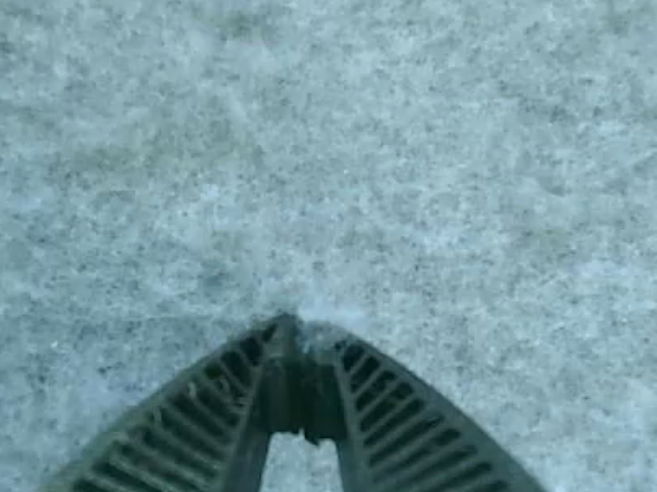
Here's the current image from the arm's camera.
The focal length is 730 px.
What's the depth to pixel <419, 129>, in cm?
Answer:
15.6 centimetres
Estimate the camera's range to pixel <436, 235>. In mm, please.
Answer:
152 millimetres
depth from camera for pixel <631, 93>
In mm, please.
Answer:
156 millimetres
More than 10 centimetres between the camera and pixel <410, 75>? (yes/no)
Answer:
yes
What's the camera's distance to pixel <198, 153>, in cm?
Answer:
15.7 centimetres
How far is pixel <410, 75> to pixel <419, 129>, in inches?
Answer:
0.5 inches
